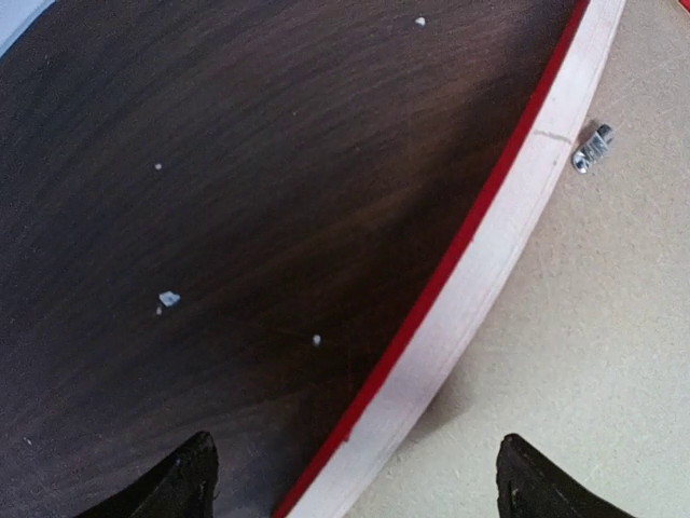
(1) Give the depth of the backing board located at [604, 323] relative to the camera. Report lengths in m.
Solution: Approximately 0.118 meters
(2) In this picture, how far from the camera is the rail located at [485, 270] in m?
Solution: Approximately 0.109 meters
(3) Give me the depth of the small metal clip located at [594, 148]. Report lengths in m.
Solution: Approximately 0.115 meters
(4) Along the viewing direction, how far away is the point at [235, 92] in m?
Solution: Approximately 0.113 meters
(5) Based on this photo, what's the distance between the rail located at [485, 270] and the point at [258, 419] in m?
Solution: Approximately 0.093 meters
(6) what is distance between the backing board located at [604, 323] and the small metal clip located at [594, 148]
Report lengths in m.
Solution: Approximately 0.068 meters
